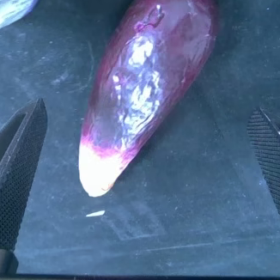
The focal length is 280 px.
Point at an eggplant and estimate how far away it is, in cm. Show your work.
Position in the image: (142, 83)
Edges: (100, 66), (173, 107)
Apparent size = sqrt((173 - 100)^2 + (107 - 66)^2) = 84 px
Physical size: about 4.0 cm
Distance from the camera = focal length * physical size / apparent size = 280 * 4.0 / 84 = 13.3 cm
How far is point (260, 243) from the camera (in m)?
0.234
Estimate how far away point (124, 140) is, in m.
0.147
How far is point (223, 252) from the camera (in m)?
0.252
